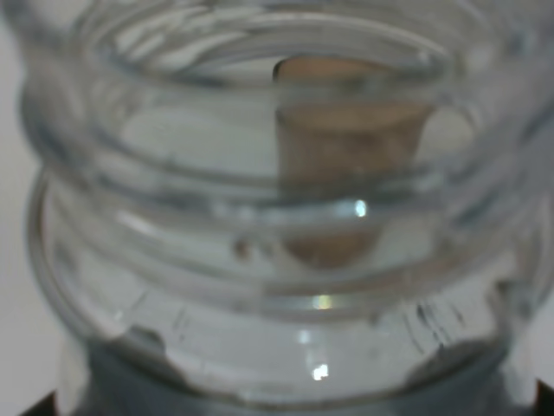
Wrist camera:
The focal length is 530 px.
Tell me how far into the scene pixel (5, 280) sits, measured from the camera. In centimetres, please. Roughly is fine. 24 cm.
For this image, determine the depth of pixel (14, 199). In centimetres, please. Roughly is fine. 27 cm.
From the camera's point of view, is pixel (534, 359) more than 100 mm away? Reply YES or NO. YES.
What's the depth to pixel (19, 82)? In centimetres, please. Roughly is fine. 32 cm.
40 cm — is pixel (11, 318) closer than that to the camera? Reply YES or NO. YES.
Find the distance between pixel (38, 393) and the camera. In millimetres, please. 213 mm.
